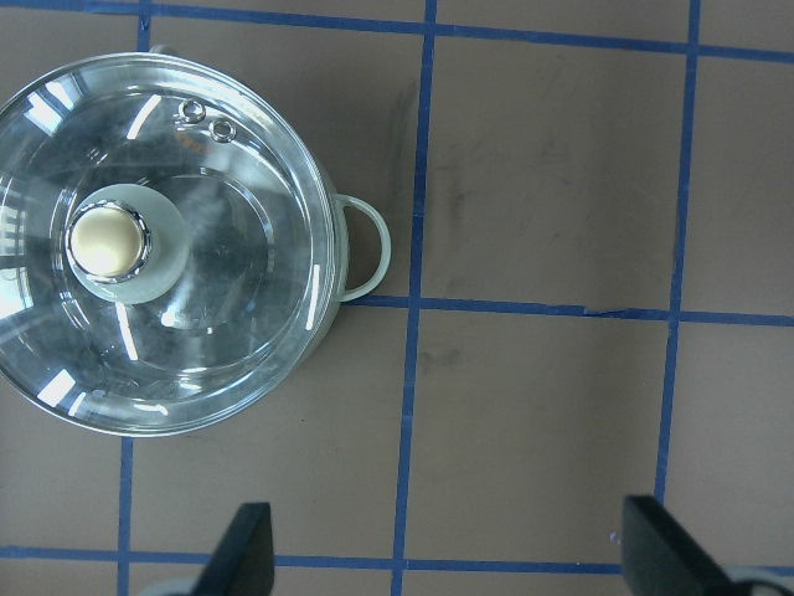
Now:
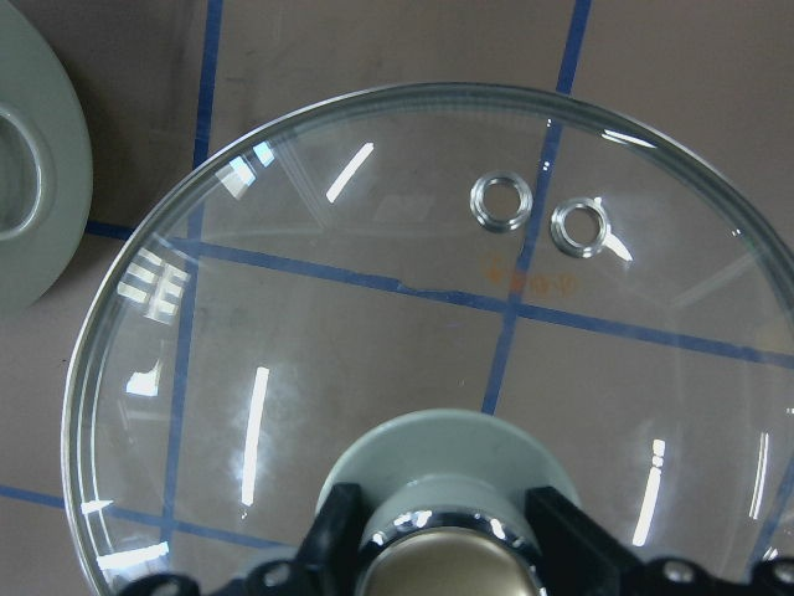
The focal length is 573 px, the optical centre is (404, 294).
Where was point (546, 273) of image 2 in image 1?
[701, 281]
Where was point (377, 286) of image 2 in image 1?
[570, 312]
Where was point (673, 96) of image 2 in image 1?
[761, 141]
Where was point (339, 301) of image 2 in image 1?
[544, 328]
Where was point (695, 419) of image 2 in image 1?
out of view
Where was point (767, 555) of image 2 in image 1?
out of view
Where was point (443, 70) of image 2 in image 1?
[598, 142]
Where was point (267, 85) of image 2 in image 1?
[467, 168]
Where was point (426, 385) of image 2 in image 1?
[618, 390]
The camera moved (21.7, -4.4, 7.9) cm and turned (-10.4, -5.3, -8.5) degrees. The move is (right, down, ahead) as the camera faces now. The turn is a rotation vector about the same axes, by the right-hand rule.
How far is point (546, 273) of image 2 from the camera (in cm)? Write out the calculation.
Match in image 1: (701, 281)
Lens distortion: small
Without the rotation = (701, 281) rotated by (10.4, 5.3, 8.5) degrees = (783, 224)
Parallax in x = 783 - 546 = 237 px
Pixels from centre = 783 - 404 = 379 px
Depth = (focal length * move right - pixels from centre * move ahead) / parallax = (573 * 21.7 - 379 * 7.9) / 237 = (12434.1 - 2994.1) / 237 = 9440 / 237 = 39.8 cm
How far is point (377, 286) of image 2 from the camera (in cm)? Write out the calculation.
Match in image 1: (570, 312)
Lens distortion: small
Without the rotation = (570, 312) rotated by (10.4, 5.3, 8.5) degrees = (634, 236)
Parallax in x = 634 - 377 = 257 px
Pixels from centre = 634 - 404 = 230 px
Depth = (focal length * move right - pixels from centre * move ahead) / parallax = (573 * 21.7 - 230 * 7.9) / 257 = (12434.1 - 1817) / 257 = 10617.1 / 257 = 41.3 cm
